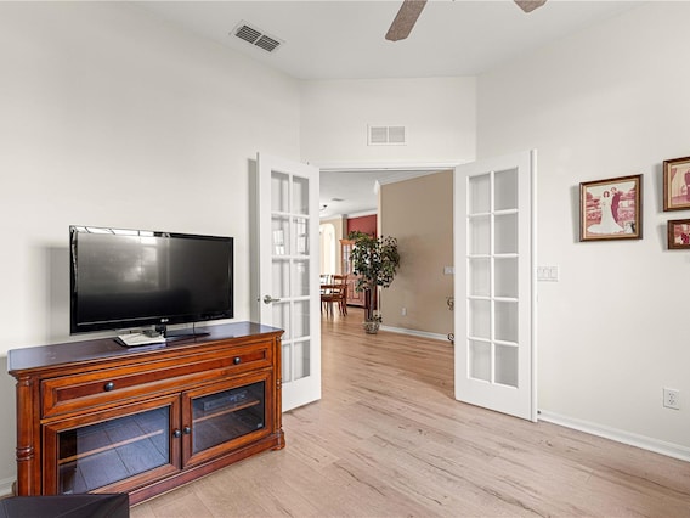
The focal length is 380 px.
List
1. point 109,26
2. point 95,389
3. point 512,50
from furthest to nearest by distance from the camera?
1. point 512,50
2. point 109,26
3. point 95,389

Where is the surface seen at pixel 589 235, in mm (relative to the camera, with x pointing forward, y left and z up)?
(2711, -1741, 169)

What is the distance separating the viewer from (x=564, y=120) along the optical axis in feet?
9.27

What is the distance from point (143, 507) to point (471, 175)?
314 centimetres

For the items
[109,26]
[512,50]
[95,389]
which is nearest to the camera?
[95,389]

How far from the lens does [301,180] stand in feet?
10.6

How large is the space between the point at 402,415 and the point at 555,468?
1.09m

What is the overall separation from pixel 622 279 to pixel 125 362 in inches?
120

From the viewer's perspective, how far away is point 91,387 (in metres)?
1.71

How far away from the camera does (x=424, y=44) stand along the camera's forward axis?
2.88 meters

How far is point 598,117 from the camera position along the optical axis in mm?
2665

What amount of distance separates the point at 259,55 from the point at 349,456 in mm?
3029

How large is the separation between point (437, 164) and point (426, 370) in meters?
2.25

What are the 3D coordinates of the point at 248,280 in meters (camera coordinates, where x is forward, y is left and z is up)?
(3.00, 0.77, -0.17)

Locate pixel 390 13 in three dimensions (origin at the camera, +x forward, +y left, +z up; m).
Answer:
(2.54, -0.30, 1.65)

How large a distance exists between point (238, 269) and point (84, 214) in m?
1.08

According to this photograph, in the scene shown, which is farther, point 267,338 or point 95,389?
point 267,338

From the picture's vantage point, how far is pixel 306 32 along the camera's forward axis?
2720 millimetres

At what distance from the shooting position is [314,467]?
87.0 inches

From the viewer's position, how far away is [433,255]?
20.3 feet

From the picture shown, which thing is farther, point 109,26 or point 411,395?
point 411,395

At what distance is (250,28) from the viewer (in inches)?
105

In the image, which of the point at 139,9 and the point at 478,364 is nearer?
the point at 139,9
